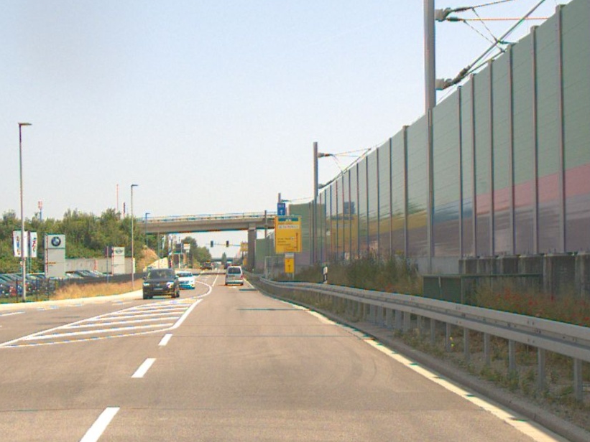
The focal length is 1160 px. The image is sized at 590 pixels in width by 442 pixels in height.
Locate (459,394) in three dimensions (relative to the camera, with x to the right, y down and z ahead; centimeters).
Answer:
(181, 183, 1282)

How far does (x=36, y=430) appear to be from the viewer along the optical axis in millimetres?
9899

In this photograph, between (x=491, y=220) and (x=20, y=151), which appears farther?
(x=20, y=151)

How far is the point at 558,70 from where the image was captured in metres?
23.0

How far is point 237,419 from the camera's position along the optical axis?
10.7 m

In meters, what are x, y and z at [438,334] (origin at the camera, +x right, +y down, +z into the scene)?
(2.67, 2.01, 21.59)

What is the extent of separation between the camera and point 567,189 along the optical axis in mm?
22651

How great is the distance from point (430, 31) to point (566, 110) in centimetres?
1566

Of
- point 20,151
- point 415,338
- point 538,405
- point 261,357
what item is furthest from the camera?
point 20,151

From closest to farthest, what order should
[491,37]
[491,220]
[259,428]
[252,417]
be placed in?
[259,428] → [252,417] → [491,220] → [491,37]

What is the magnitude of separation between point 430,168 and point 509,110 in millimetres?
10677

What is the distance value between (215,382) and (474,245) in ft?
58.6

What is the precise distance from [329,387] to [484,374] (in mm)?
2187

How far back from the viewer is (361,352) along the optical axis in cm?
1896

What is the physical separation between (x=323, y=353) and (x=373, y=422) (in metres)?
8.38

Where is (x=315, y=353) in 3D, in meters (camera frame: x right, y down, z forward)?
(0.33, 2.06, 18.86)

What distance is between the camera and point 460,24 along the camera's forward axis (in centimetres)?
3865

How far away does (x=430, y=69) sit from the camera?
37800 millimetres

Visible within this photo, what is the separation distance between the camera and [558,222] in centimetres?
2321

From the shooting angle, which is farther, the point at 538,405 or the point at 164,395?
the point at 164,395

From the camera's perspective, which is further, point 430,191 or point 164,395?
point 430,191

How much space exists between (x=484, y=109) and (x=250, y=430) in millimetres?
20789

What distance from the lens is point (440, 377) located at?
1499 centimetres
